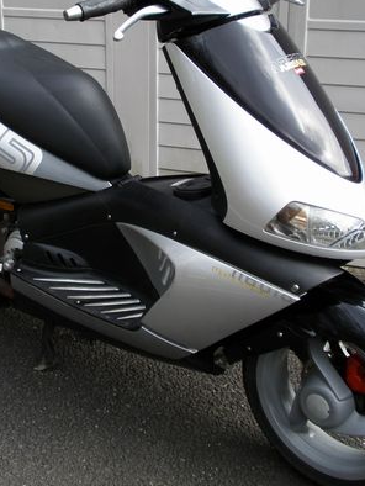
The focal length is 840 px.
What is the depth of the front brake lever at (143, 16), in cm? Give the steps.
Opposite edges: (113, 39), (164, 8)
Physical span ≈ 11.8 cm
Span in the image = √((164 - 113)² + (39 - 8)²) = 60 px
Distance = focal length · physical span / span in the image = 840 · 11.8 / 60 = 165.2 cm
